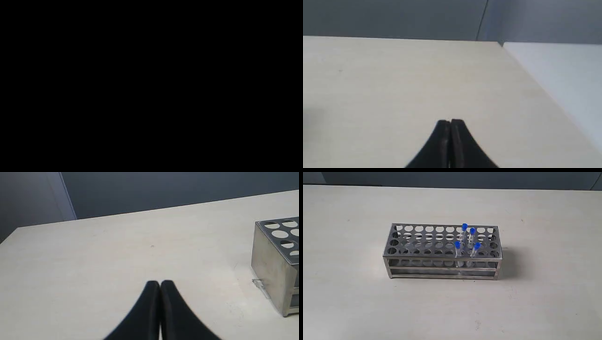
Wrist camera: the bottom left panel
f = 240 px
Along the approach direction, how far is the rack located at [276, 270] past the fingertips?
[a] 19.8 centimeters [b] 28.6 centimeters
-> a
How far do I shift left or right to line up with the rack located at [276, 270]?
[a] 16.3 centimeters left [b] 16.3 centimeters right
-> b
